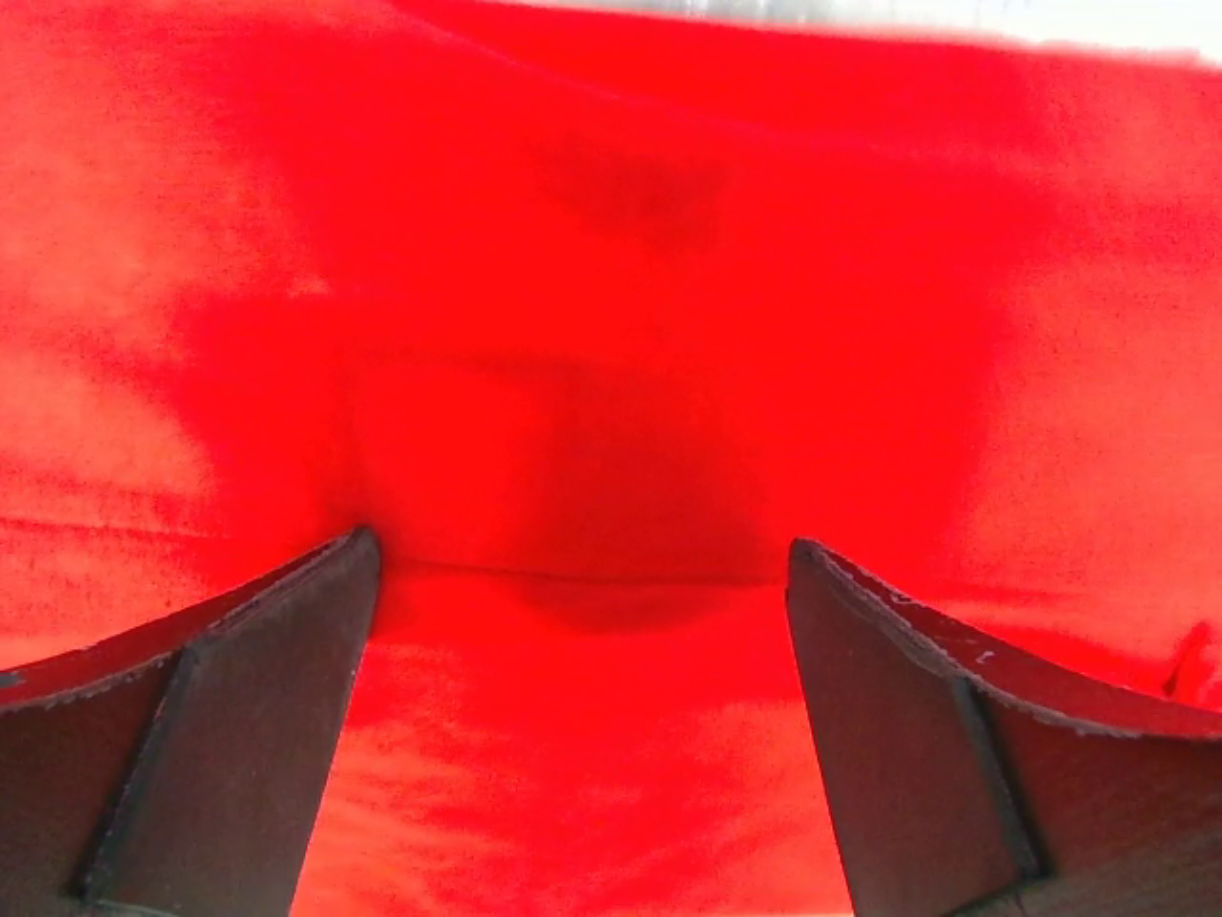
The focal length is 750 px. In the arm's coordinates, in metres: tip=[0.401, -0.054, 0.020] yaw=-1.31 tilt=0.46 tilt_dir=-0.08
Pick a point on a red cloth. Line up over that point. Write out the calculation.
Red cloth: at (604, 306)
Spot straight below the gripper: (575, 536)
Offset right in the image ≈ 0.006 m
Offset up in the image ≈ 0.048 m
Image right, in the arm's axes = (cos(yaw), sin(yaw)) = (cos(-1.31), sin(-1.31)) = (0.258, -0.966)
Image up, in the arm's axes = (-sin(yaw), cos(yaw)) = (0.966, 0.258)
Move = offset right × image right + offset up × image up = 0.006 × (0.258, -0.966) + 0.048 × (0.966, 0.258) = (0.048, 0.007) m
Target = tip + move = (0.401, -0.054) + (0.048, 0.007) = (0.449, -0.047) m
Distance to move = √(0.048² + 0.007²) = 0.049 m
Lined up already (within 0.02 m)? 0.049 ≥ 0.02, so no
